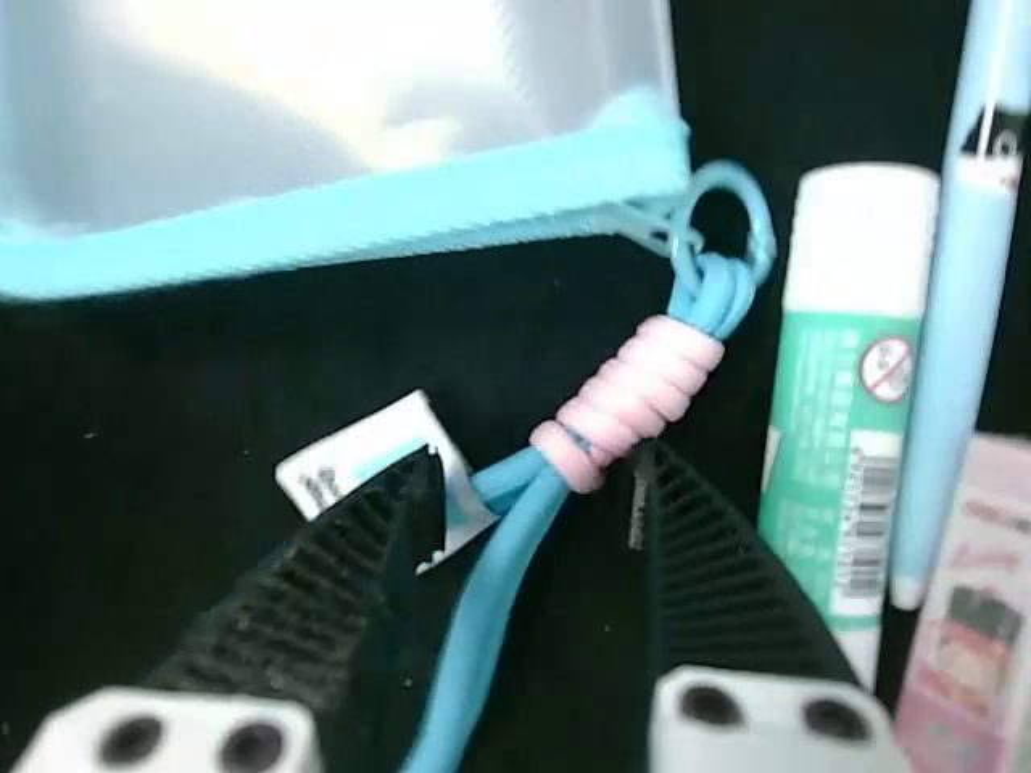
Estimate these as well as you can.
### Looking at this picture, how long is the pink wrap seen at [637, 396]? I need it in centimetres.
3.4 centimetres

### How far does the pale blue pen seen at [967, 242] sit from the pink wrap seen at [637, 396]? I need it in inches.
2.3 inches

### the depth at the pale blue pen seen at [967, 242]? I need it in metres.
0.118 metres

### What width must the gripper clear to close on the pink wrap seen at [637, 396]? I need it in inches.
0.6 inches

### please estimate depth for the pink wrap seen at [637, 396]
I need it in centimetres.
12.9 centimetres

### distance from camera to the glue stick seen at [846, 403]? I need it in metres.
0.117 metres

